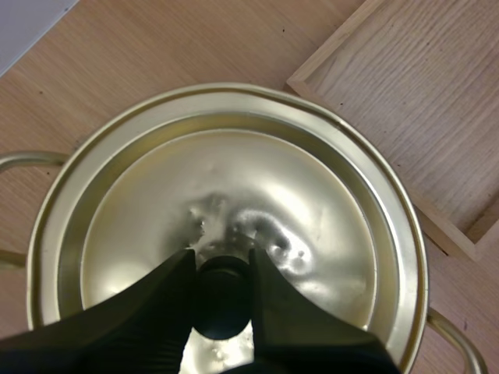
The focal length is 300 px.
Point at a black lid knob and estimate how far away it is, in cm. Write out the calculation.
Location: (224, 305)
Opposite edges: (219, 339), (224, 255)
Span in the image = √((224 − 219)² + (339 − 255)²) = 84 px
Real span ≈ 3.2 cm
Distance from the camera = focal length × real span ÷ span in the image = 300 × 3.2 ÷ 84 = 11.4 cm
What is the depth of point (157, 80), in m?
0.208
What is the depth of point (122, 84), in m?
0.207
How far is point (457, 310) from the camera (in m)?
0.206
